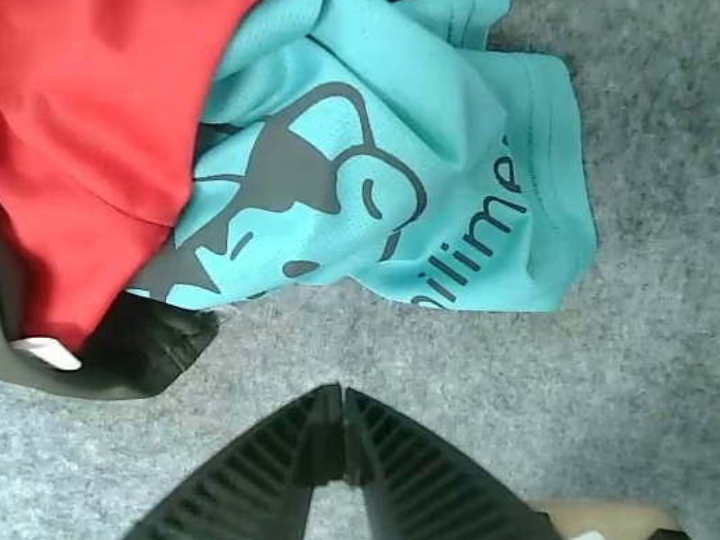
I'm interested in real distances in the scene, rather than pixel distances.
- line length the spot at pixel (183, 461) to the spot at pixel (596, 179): 184 millimeters
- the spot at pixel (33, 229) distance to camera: 169 millimeters
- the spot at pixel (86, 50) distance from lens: 154 millimeters
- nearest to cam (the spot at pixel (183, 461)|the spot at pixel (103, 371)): the spot at pixel (103, 371)
